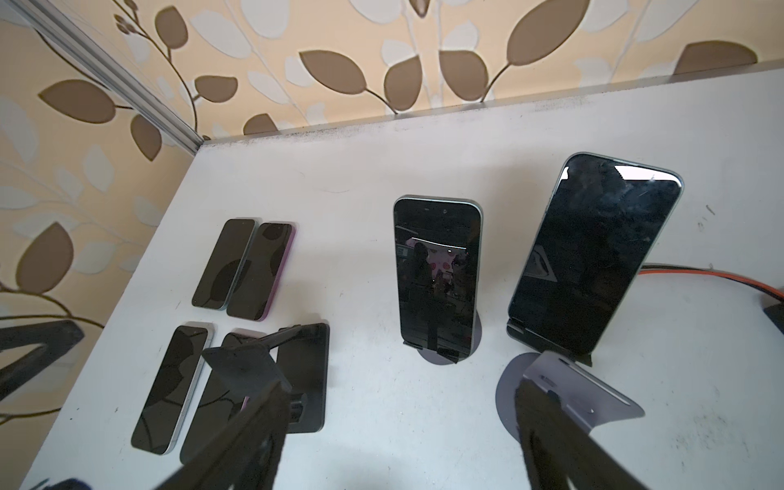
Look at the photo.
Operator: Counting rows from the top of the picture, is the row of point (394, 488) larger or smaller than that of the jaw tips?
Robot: Larger.
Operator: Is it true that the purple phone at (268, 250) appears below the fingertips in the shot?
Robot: No.
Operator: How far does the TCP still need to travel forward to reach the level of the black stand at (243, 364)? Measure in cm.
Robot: ~12.0 cm.
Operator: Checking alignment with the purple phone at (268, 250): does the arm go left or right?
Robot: Left.
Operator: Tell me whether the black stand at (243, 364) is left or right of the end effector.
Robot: Left.
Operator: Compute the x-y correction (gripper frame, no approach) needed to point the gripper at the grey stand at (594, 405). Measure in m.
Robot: Right by 0.131 m; down by 0.089 m.
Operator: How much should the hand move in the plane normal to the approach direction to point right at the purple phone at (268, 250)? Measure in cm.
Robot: Left by 21.5 cm; down by 12.7 cm.
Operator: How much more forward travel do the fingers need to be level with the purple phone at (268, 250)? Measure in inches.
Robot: ~12.9 in.
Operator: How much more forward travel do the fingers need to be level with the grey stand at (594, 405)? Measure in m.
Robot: ~0.058 m.
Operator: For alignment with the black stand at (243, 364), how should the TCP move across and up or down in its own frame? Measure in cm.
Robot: Left by 14.9 cm; down by 12.8 cm.
